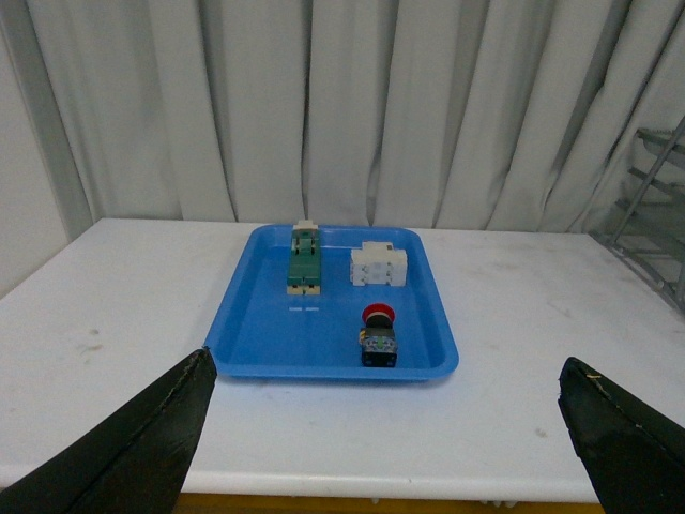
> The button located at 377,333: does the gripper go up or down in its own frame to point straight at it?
down
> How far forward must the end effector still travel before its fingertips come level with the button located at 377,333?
~279 mm
